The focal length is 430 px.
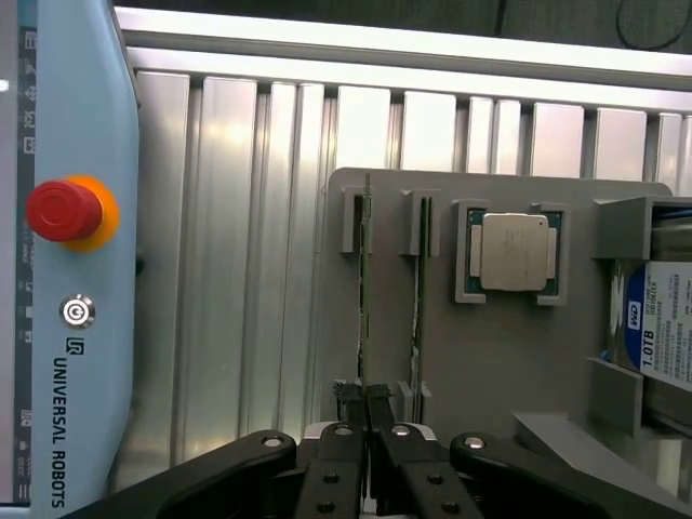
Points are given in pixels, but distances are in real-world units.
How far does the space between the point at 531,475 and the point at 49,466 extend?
0.790 feet

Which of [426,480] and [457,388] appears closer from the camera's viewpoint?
[426,480]

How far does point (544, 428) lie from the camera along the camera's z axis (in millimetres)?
236

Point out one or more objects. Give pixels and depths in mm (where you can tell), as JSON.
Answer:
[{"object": "teach pendant", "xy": [65, 271], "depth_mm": 213}, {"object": "ram", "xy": [366, 282]}, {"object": "hard drive", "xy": [665, 336], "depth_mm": 207}, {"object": "square silver processor", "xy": [518, 251], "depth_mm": 237}]

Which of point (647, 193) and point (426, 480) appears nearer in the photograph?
point (426, 480)

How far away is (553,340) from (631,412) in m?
0.053

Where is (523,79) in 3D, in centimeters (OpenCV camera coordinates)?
(10.9, -11.3, 25.8)

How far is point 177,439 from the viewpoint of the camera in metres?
0.256

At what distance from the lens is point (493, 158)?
25.9cm

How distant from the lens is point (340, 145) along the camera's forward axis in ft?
0.833

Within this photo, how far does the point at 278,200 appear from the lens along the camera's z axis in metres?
0.255

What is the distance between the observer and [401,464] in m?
0.090

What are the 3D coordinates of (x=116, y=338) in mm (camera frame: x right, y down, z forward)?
(-117, 38, 217)

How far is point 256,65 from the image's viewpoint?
0.824 feet

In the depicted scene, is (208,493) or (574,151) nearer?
(208,493)

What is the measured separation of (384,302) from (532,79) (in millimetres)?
166

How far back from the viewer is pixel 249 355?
0.256 meters

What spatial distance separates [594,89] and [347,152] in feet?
0.517
